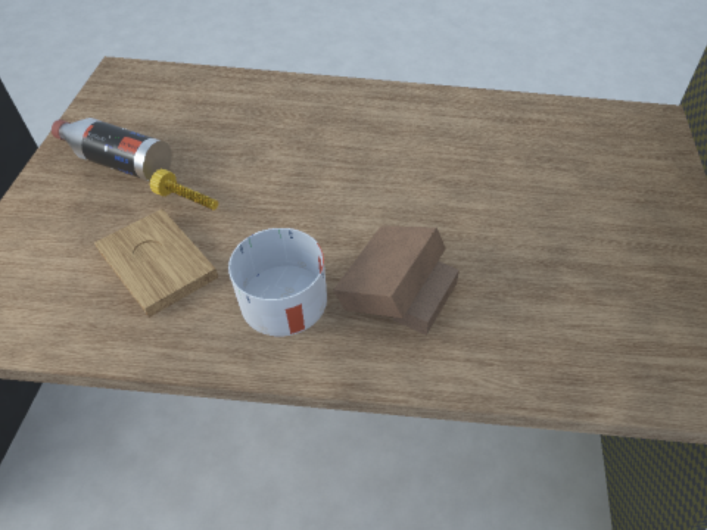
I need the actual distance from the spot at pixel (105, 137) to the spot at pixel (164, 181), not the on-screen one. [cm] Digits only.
11.1
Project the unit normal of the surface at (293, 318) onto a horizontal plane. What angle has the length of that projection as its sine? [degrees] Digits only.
89
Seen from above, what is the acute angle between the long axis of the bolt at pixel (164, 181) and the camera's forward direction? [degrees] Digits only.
57
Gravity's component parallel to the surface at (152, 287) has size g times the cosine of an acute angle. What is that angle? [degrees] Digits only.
90
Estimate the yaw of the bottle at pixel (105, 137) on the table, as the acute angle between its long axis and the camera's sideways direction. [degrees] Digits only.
25
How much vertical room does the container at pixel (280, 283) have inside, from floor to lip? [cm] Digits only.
7.4
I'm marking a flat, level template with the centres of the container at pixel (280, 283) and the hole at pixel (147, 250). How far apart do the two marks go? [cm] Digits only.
20.0
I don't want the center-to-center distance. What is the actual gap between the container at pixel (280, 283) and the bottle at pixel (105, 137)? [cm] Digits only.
24.5
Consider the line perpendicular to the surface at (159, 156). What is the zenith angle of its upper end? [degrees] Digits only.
90
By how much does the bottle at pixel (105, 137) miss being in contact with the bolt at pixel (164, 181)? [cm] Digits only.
1.5
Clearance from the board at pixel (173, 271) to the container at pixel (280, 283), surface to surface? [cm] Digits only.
4.3
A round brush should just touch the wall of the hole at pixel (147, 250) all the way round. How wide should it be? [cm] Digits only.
3.9
